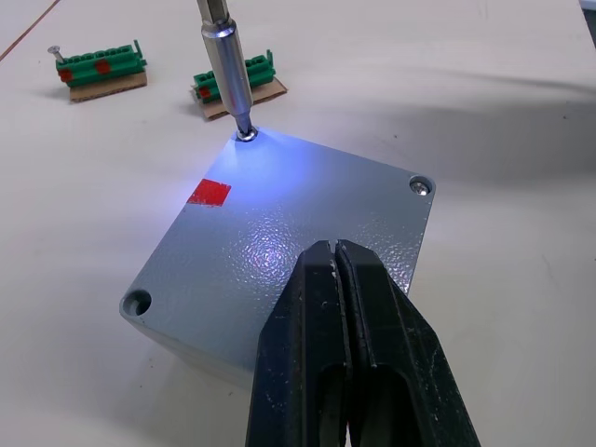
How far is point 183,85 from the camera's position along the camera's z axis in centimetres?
19.5

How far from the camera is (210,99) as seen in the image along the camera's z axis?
0.18 meters

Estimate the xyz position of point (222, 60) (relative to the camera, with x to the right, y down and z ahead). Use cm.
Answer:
(-1.8, -3.8, 8.7)

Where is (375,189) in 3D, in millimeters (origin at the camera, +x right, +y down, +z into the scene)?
(24, -10, 112)

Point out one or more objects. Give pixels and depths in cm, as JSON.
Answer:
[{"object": "grey lid", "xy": [280, 224], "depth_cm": 10.8}, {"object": "screw", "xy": [421, 184], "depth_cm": 11.9}]

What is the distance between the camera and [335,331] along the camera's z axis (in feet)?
0.20

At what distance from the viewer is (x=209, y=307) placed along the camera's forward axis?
92 mm

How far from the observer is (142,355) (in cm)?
11.4

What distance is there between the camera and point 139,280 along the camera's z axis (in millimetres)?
96

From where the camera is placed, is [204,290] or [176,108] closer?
[204,290]

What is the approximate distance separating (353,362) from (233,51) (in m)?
0.07

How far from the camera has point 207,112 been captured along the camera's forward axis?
181 millimetres

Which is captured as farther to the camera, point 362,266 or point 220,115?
point 220,115

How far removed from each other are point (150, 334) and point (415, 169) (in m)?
0.12

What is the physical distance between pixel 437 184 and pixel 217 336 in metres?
0.11

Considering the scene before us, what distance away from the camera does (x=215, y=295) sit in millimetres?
94

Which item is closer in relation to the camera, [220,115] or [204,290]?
[204,290]
